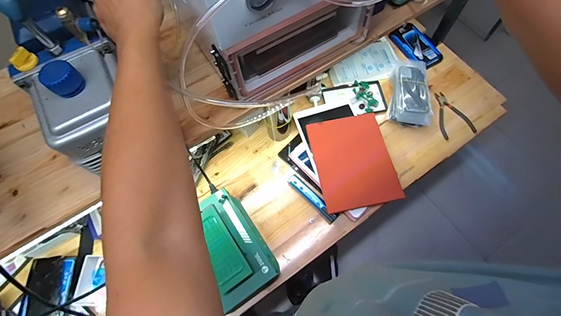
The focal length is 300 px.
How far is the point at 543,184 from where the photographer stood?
5.031 ft

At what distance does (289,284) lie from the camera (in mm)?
1129

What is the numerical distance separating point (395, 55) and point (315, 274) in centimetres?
91.9

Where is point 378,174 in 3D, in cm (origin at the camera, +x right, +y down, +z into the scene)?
(24.9, 4.1, 74.2)

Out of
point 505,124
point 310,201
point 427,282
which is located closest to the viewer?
point 427,282

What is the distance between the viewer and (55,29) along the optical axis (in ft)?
1.26

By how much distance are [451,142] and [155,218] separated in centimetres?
78.9

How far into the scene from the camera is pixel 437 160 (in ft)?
2.54

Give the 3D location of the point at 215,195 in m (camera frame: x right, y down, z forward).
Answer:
(-0.145, 0.084, 0.691)

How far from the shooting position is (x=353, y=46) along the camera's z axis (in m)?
0.57

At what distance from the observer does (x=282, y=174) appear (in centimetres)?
79.0

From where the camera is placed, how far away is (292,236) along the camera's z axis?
736 millimetres

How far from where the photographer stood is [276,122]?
0.76 meters

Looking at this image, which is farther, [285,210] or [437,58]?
[437,58]

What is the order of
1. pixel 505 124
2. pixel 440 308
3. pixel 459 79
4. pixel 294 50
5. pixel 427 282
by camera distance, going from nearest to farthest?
pixel 440 308, pixel 427 282, pixel 294 50, pixel 459 79, pixel 505 124

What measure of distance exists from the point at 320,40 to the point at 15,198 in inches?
22.32

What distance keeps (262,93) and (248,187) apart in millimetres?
325

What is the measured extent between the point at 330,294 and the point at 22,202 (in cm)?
49.0

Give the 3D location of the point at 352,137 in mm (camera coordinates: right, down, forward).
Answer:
(192, -54, 779)

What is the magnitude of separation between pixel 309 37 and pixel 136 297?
476 mm

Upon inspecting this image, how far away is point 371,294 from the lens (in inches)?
13.18

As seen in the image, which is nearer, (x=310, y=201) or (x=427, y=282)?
(x=427, y=282)
